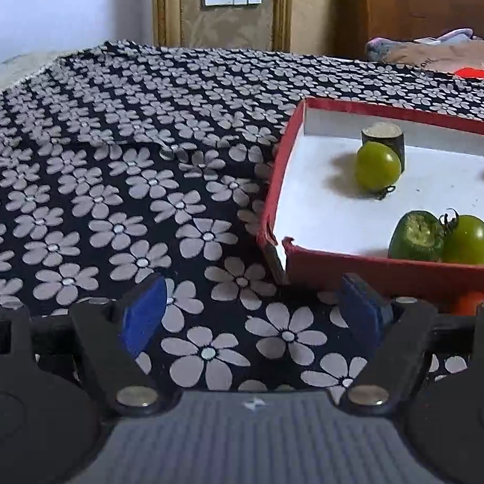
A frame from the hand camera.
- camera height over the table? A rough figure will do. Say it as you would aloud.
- One hundred fifty-three millimetres
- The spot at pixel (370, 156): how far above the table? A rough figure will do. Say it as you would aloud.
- Twenty-nine millimetres
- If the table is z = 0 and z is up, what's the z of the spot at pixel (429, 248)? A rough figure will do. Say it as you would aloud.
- Twenty-five millimetres
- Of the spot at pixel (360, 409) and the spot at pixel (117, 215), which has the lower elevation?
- The spot at pixel (117, 215)
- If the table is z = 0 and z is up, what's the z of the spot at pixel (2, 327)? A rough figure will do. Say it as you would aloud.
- Eighty-one millimetres
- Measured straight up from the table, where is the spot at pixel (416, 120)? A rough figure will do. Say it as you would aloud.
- Thirty millimetres
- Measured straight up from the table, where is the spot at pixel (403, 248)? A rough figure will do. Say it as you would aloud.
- Twenty-one millimetres
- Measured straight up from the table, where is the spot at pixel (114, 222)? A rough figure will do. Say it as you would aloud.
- Zero millimetres
